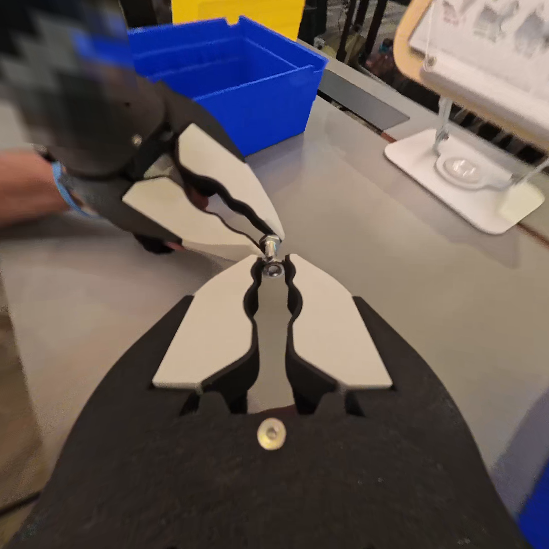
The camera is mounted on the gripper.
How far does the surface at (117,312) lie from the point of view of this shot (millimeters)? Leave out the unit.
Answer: 229
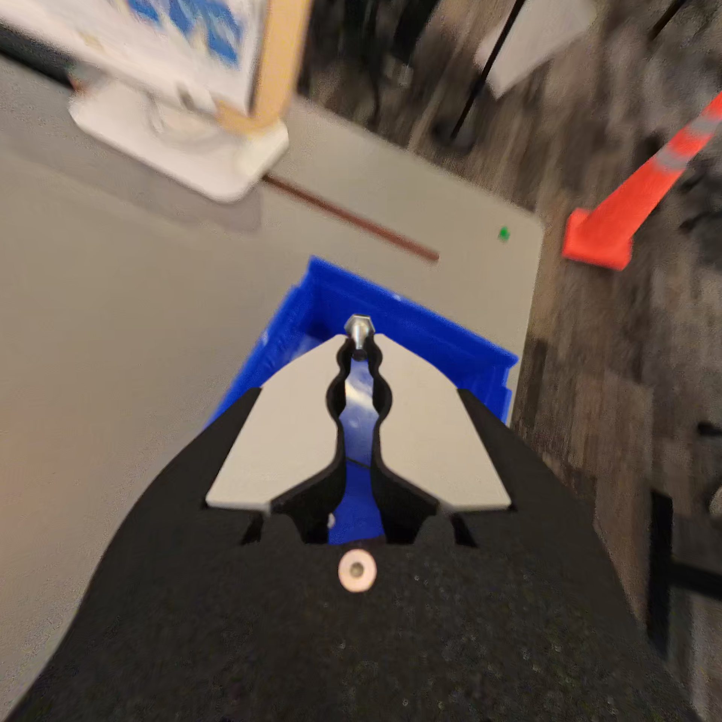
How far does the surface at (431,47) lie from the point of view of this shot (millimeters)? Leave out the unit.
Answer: 1893
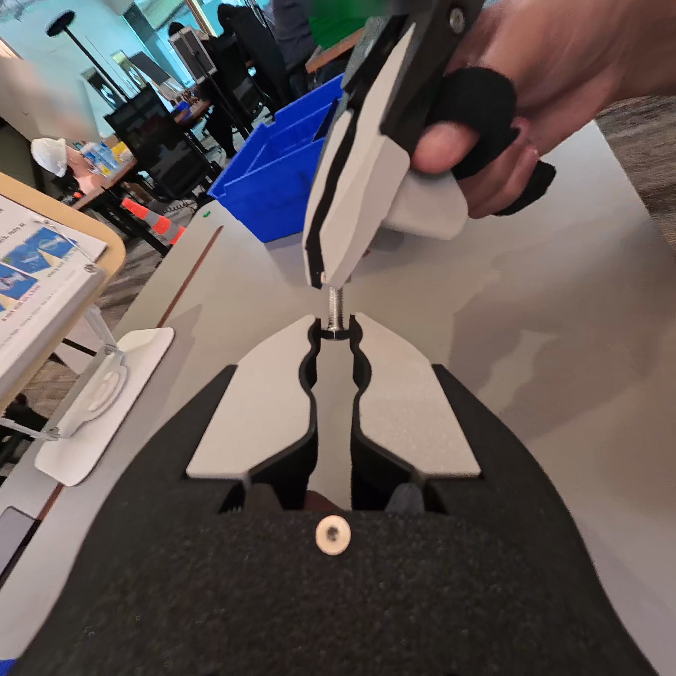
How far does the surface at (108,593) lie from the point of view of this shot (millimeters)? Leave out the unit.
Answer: 45
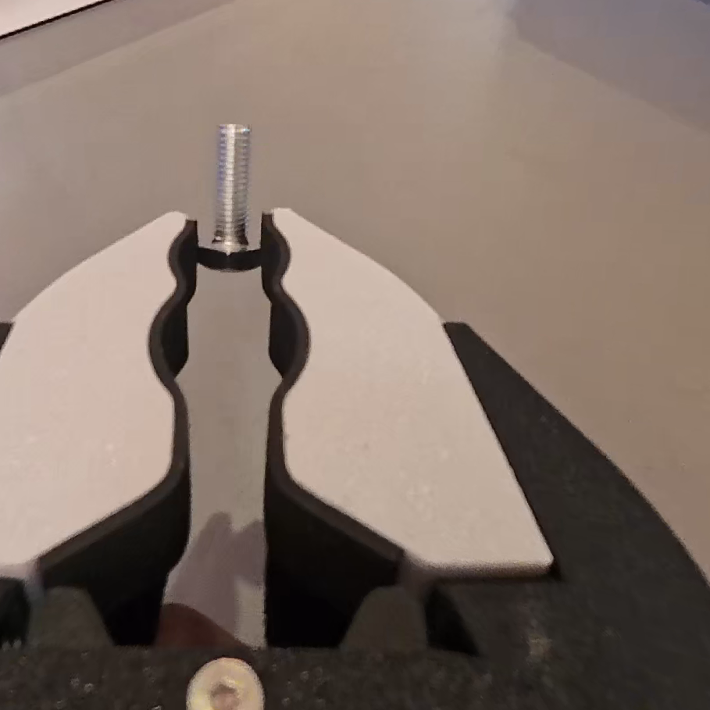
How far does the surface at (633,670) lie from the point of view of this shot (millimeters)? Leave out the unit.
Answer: 65
